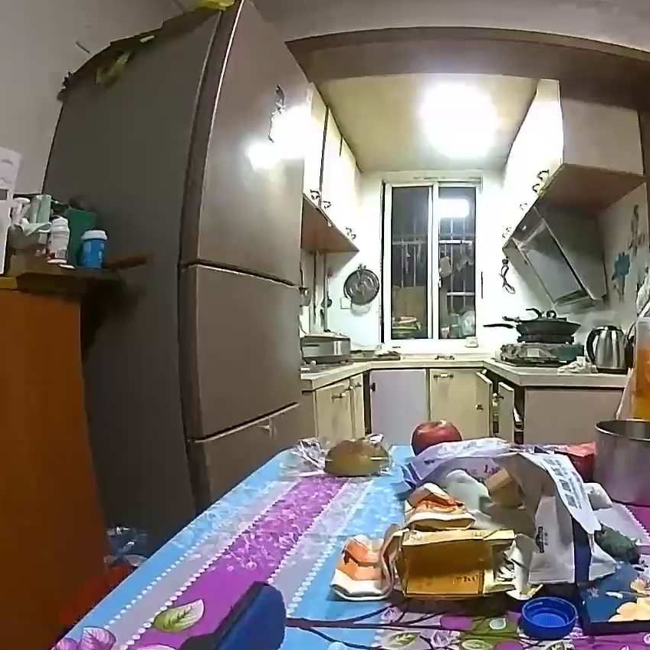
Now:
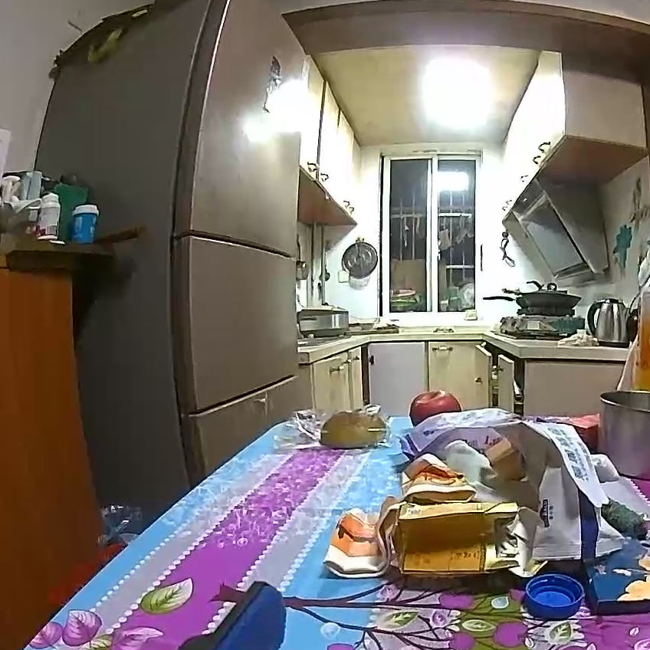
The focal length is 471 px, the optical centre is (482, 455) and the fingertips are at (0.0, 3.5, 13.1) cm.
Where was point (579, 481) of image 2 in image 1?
[573, 509]
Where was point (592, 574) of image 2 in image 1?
[585, 597]
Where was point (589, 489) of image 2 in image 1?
[582, 517]
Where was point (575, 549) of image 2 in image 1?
[568, 573]
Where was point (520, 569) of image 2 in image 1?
[517, 592]
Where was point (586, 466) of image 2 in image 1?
[580, 494]
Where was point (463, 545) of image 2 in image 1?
[462, 570]
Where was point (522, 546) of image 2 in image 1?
[518, 570]
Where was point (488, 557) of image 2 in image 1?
[486, 581]
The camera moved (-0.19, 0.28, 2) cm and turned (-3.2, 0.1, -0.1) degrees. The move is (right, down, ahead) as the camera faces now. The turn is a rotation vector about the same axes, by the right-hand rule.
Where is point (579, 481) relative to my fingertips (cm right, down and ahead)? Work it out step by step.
In image 1: (573, 509)
Lens distortion: small
Corrected for the turn = (573, 509) rotated by (3.2, -0.1, 0.1) degrees = (572, 483)
Parallax in x = 572 - 579 = -7 px, too small to triangulate
Depth ≈ 33.0 cm
Right of the camera = (x - centre x) · depth / focal length = (579 - 482) · 33.0 / 471 = 6.8 cm
Down from the camera = (y - centre y) · depth / focal length = (481 - 455) · 33.0 / 471 = 1.8 cm
From the fingertips = (right, down, depth) - fingertips = (6.8, 1.8, 33.0) - (0.0, 3.5, 13.1) = (6.8, -1.7, 19.9) cm
Would the fingertips close on that exact spot? no
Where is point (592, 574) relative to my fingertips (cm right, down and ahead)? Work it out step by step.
In image 1: (585, 597)
Lens distortion: too large to triangulate
Depth ≈ 31.9 cm
Right of the camera ≈ 7.8 cm
Down from the camera ≈ 8.4 cm
From the fingertips = (right, down, depth) - fingertips = (7.8, 8.4, 31.9) - (0.0, 3.5, 13.1) = (7.8, 4.9, 18.8) cm
Would the fingertips close on that exact spot? no
